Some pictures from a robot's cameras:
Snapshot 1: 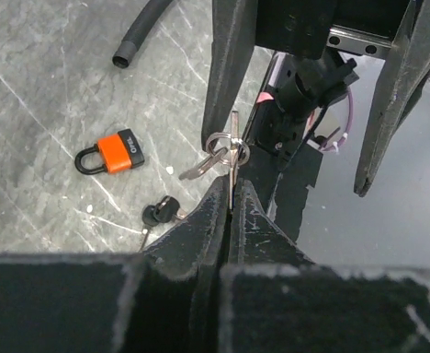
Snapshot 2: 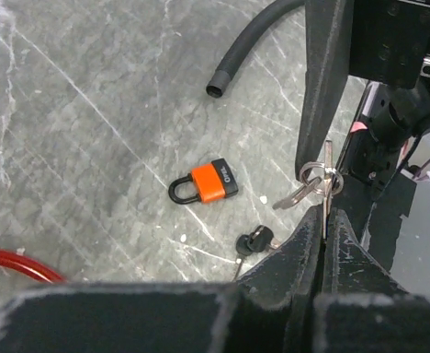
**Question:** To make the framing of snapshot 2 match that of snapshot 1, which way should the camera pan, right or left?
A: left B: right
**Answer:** B

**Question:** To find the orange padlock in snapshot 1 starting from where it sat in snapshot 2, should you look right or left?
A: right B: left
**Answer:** B

